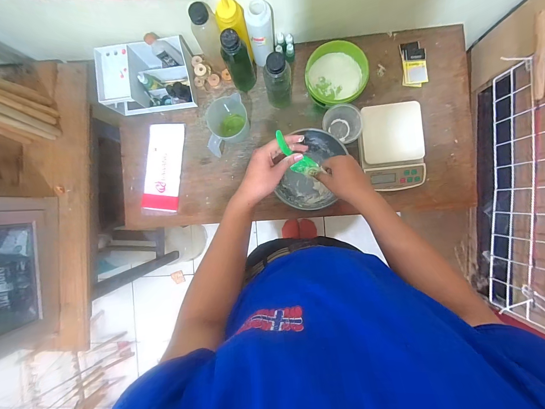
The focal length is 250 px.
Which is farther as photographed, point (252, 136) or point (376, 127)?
point (252, 136)

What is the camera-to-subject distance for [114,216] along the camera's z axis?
109.7 centimetres

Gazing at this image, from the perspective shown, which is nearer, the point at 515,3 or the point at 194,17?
the point at 194,17

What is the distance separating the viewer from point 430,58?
0.660 meters

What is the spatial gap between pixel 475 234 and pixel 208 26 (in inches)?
36.10

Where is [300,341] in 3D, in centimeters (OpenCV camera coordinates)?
(2.7, 13.5, 24.2)

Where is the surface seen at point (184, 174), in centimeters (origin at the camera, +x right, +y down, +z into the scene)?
(-25.7, -8.7, 71.8)

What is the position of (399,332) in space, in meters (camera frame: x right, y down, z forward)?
(0.120, 0.121, 0.232)

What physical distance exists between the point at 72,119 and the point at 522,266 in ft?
3.917

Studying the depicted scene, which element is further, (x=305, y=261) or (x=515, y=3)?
(x=515, y=3)

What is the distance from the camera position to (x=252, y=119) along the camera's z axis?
0.701m

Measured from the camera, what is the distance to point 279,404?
18.6 cm

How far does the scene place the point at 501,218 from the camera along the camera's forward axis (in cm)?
63.1

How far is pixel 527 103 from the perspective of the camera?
1.877 feet

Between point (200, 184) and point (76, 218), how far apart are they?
13.19 inches

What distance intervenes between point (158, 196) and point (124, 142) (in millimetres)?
202

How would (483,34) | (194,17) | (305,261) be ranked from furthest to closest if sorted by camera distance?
(483,34), (194,17), (305,261)

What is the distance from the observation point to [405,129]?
24.62 inches

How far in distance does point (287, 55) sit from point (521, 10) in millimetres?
563

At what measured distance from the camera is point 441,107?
0.659 m

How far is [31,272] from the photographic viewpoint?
606 mm

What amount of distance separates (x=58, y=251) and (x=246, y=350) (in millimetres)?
673

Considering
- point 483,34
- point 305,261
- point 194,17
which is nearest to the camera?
point 305,261
